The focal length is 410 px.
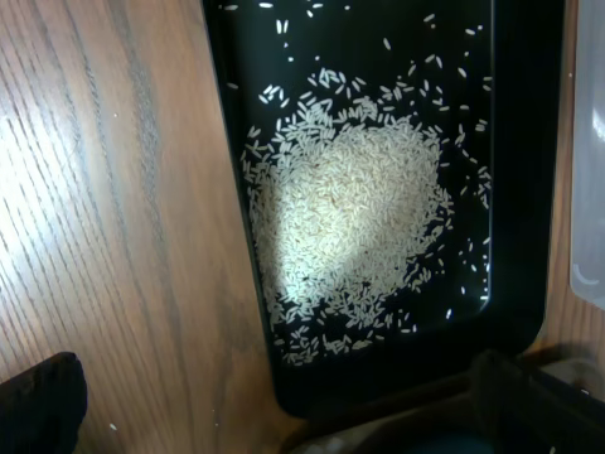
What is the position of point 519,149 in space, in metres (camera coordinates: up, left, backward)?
(0.049, -0.137, -0.266)

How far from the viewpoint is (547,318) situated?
1.122 ft

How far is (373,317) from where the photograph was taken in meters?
0.291

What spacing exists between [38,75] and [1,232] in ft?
0.283

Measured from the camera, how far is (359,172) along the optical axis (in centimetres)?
25.6

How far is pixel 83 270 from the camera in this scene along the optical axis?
228 millimetres

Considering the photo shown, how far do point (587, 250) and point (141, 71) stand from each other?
1.066 ft

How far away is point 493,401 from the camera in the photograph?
0.085m

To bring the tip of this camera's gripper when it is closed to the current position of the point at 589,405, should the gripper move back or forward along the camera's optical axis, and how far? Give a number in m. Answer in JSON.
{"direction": "back", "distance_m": 0.028}

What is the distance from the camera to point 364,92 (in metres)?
0.243

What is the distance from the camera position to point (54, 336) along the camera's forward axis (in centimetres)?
23.3

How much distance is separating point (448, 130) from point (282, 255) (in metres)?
0.131

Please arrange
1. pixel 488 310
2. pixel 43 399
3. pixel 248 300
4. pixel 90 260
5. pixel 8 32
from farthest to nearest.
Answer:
1. pixel 488 310
2. pixel 248 300
3. pixel 90 260
4. pixel 8 32
5. pixel 43 399

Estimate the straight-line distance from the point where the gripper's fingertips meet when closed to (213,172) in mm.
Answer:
160

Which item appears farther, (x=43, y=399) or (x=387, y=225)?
(x=387, y=225)

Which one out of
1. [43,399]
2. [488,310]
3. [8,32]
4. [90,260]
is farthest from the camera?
[488,310]

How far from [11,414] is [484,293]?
0.307m

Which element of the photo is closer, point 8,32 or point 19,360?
point 8,32

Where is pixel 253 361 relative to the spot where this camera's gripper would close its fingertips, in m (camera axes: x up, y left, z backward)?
(-0.057, 0.026, -0.182)

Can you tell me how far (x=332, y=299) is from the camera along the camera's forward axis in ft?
0.909

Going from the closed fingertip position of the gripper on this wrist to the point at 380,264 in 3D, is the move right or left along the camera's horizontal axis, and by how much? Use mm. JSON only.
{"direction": "right", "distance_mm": 59}

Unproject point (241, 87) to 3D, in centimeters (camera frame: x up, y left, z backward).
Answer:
(7.6, 3.4, -22.2)

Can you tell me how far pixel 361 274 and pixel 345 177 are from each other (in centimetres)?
6.8

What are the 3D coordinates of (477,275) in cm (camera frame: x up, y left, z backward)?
(-3.5, -12.6, -30.6)

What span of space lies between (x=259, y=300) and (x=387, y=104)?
0.474ft

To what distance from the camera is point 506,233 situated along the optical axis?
0.956 ft
